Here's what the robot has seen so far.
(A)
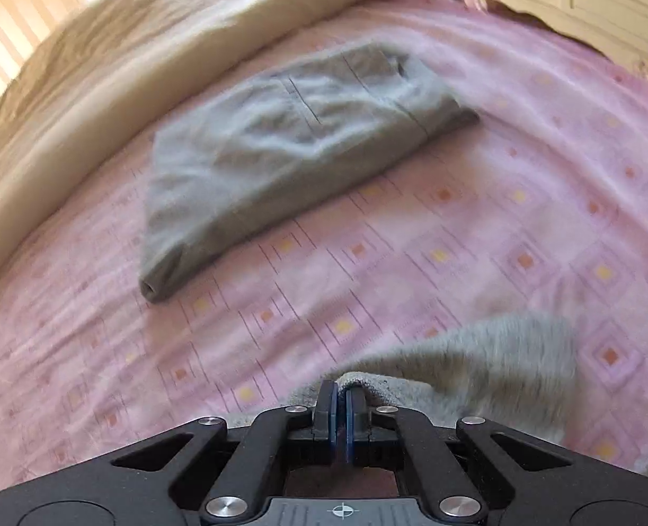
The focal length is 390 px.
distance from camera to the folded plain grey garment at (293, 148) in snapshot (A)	339 mm
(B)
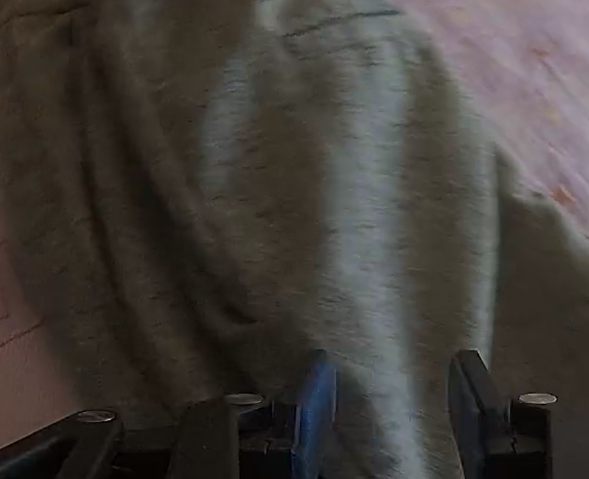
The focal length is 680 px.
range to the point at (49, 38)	254 mm
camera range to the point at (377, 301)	204 mm
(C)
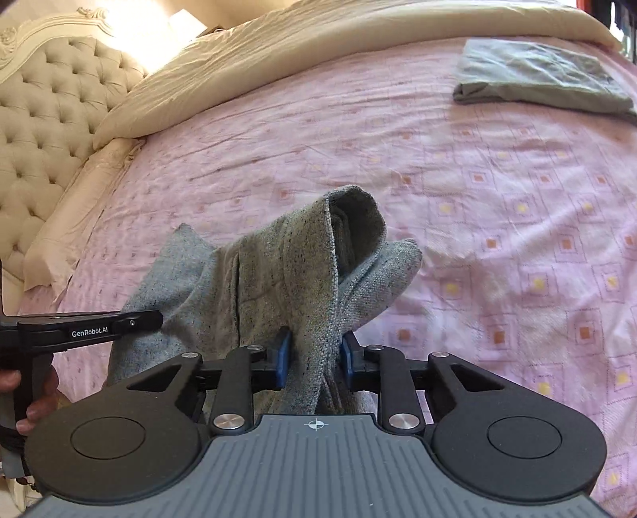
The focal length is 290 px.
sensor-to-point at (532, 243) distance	217 mm
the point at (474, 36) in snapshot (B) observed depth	377 mm
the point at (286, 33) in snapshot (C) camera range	720 mm
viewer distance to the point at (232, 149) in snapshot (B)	220 mm
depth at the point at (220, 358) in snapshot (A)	283 mm
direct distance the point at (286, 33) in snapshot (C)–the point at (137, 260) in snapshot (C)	800 mm
